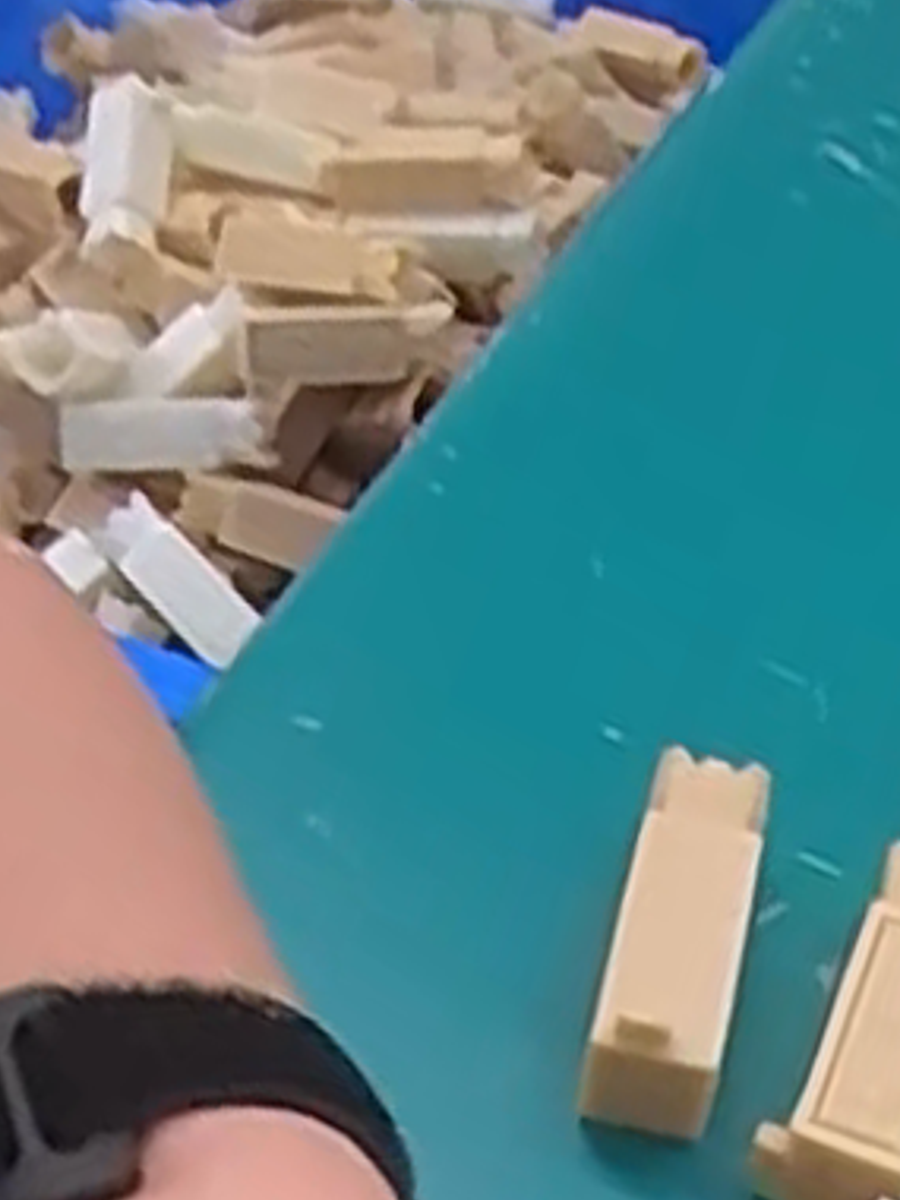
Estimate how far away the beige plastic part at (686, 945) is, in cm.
33.7
